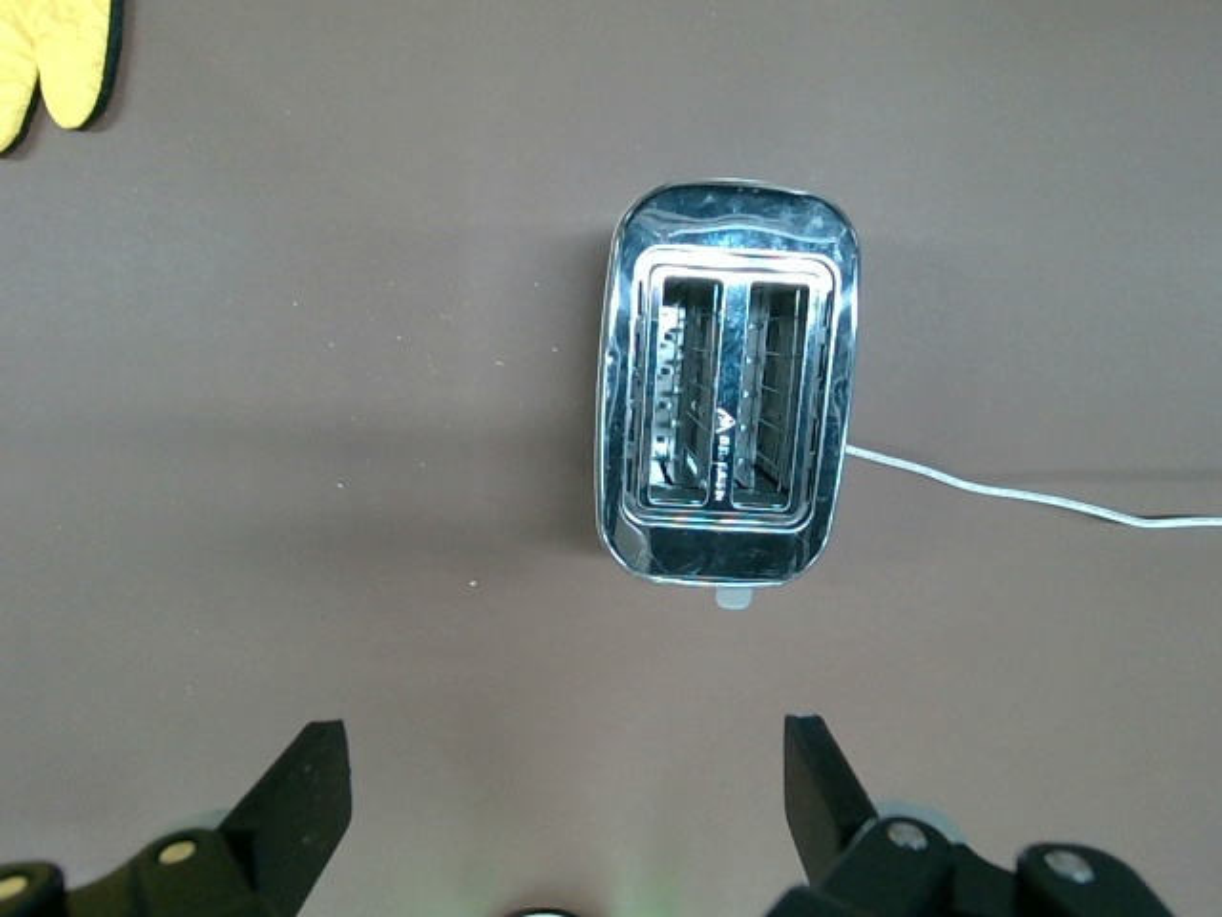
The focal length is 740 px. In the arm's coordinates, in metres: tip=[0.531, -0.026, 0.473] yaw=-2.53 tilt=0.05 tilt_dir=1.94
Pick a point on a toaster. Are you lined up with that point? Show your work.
Toaster: pixel (730, 405)
Spot straight below the gripper: (599, 480)
Error right in the image ≈ 0.079 m
Error up in the image ≈ 0.046 m
Image right, in the arm's axes = (cos(yaw), sin(yaw)) = (cos(-2.53), sin(-2.53)) = (-0.819, -0.574)
Image up, in the arm's axes = (-sin(yaw), cos(yaw)) = (0.574, -0.819)
Move = error right * image right + error up * image up = 0.079 * (-0.819, -0.574) + 0.046 * (0.574, -0.819) = (-0.038, -0.083) m
Goal = tip + move = (0.531, -0.026) + (-0.038, -0.083) = (0.493, -0.109) m
Length of the move = sqrt((-0.038)^2 + (-0.083)^2) = 0.091 m
Lined up (within 0.02 m)? 0.091 >= 0.02, so no
